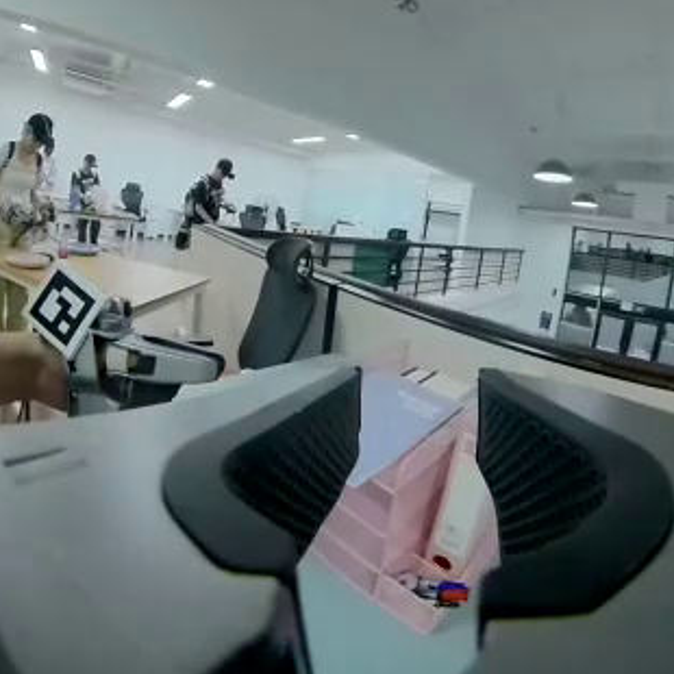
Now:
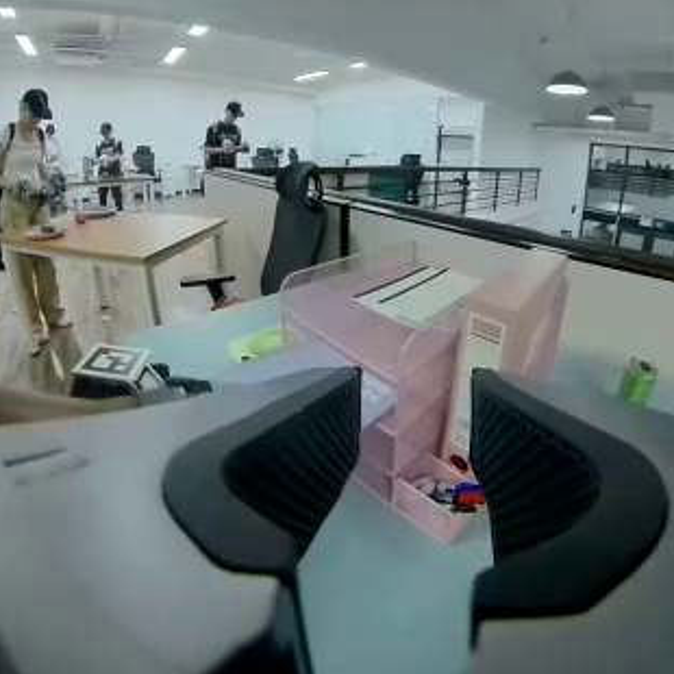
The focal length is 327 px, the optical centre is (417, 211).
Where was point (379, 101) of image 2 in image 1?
[371, 173]
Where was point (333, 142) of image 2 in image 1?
[322, 206]
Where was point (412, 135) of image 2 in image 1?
[400, 208]
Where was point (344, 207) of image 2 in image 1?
[333, 288]
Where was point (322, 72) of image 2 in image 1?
[319, 138]
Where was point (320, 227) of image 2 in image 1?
[308, 307]
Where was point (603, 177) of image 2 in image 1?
[585, 259]
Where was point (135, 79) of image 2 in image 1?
[138, 117]
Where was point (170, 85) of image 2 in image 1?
[170, 130]
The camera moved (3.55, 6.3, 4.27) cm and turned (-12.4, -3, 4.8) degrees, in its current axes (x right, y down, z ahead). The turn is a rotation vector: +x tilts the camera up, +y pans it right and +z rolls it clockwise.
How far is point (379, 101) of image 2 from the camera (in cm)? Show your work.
Match in image 1: (371, 173)
Lens distortion: small
With the camera's turn undone = (371, 173) rotated by (12.4, 3, -4.8) degrees = (380, 102)
Disparity in x = 380 − 379 = 1 px, too small to triangulate
Depth by eye ≈ 578.5 cm
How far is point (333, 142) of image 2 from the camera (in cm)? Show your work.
Match in image 1: (322, 206)
Lens distortion: small
With the camera's turn undone = (322, 206) rotated by (12.4, 3, -4.8) degrees = (335, 142)
Disparity in x = 335 − 333 = 2 px, too small to triangulate
Depth by eye ≈ 593.9 cm
